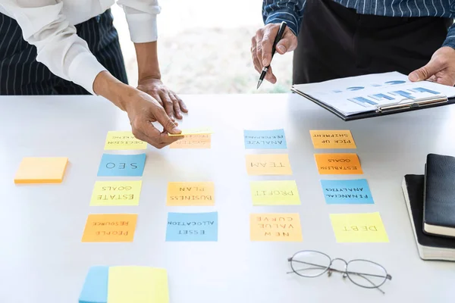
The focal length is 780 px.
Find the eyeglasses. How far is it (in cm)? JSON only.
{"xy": [350, 271], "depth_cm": 105.3}
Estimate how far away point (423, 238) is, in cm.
107.5
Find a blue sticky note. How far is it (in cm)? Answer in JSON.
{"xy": [346, 192], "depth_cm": 118.8}
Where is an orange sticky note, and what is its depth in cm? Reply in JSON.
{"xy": [110, 227], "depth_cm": 112.2}
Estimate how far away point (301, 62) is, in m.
1.66
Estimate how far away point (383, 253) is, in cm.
108.0
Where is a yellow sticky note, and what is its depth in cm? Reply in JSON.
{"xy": [359, 227], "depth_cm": 112.1}
